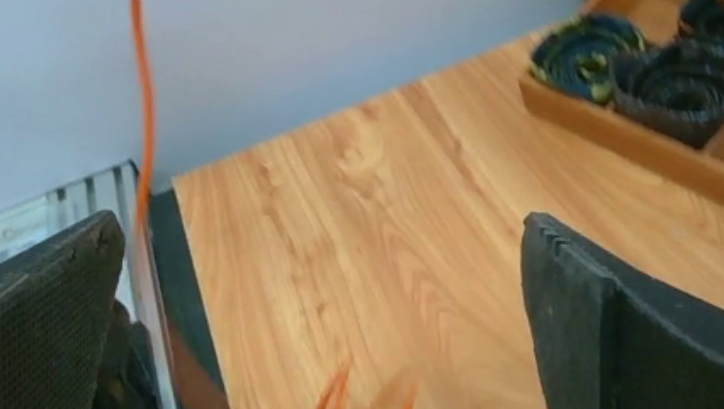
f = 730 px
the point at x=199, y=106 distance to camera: 28.8 inches
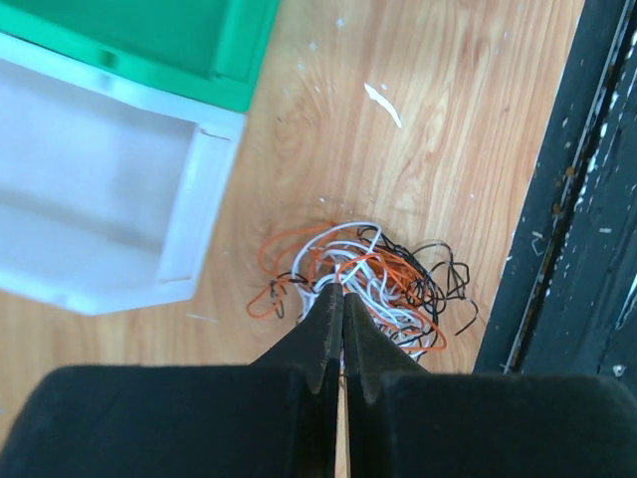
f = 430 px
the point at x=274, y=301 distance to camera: 12.3 inches
